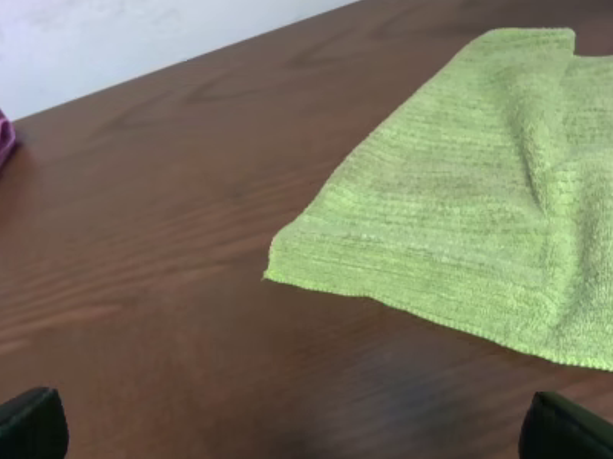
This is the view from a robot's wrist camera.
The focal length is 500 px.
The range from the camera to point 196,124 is 0.468m.
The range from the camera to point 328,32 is 0.560m.
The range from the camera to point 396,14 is 0.559m.
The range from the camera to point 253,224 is 0.348m.
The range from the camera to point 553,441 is 0.085m.
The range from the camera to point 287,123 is 0.436m.
